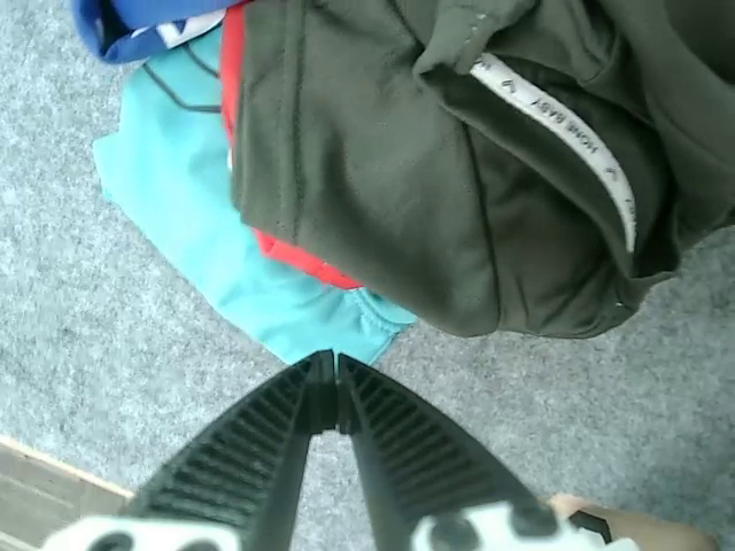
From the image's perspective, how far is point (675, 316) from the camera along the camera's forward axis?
227 mm

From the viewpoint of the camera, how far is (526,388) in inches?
9.56

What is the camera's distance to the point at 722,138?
0.150 m

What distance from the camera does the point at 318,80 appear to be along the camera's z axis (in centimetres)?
16.0

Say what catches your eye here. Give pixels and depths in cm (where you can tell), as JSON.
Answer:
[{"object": "blue shirt", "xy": [128, 28], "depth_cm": 18.6}, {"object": "red shirt", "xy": [304, 258]}, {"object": "bunched dark olive shirt", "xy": [379, 172], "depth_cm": 17.1}, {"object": "turquoise shirt", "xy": [196, 219], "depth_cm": 22.0}]

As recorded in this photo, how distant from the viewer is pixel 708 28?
143 millimetres

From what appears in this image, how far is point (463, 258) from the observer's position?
185 millimetres

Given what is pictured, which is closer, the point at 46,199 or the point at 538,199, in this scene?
the point at 538,199

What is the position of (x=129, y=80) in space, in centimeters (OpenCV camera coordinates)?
(-10.0, -8.3, 22.1)

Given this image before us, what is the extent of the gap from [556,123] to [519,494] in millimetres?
125

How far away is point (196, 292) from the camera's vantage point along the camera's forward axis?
0.887 ft

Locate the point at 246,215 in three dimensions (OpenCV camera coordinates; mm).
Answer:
(-36, -19, 155)

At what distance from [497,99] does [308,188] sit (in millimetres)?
68

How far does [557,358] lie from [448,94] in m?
0.136

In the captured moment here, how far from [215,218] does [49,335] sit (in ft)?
0.478

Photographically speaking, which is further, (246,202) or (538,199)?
(538,199)

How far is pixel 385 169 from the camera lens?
0.562 feet

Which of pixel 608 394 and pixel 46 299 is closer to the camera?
pixel 608 394
